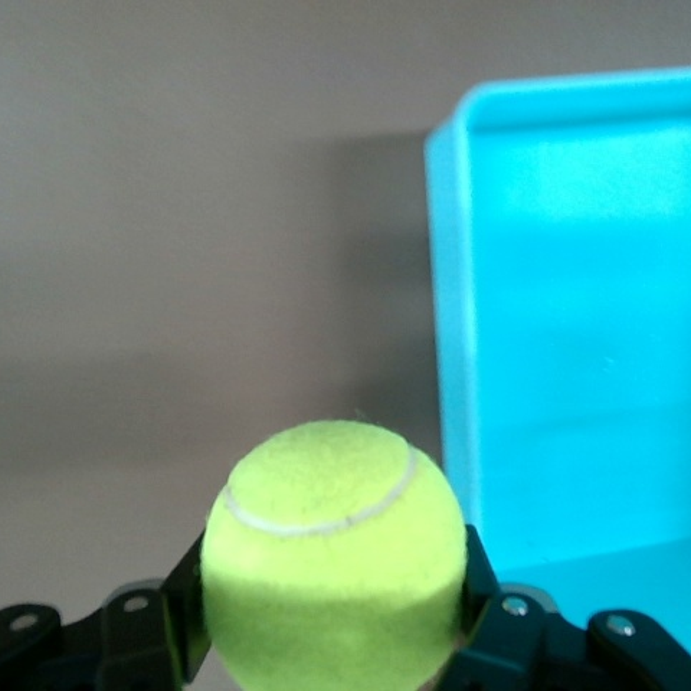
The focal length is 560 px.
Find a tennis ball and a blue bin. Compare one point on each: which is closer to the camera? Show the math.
Tennis ball: at (331, 560), depth ~ 11.7 cm
Blue bin: at (635, 223), depth ~ 35.0 cm
Depths: 11.7 < 35.0
Closer to the camera: tennis ball
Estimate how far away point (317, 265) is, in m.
0.329
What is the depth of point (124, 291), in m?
0.318
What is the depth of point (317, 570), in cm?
11.6
